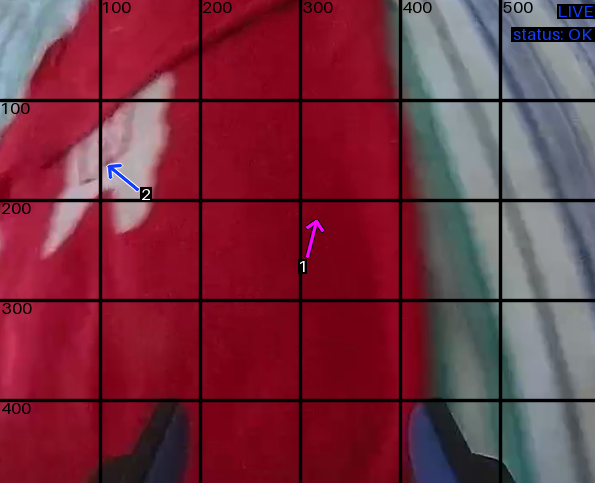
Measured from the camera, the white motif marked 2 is twenty-nine centimetres away.
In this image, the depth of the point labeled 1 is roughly eighteen centimetres.
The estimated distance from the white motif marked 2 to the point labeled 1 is sixteen centimetres.
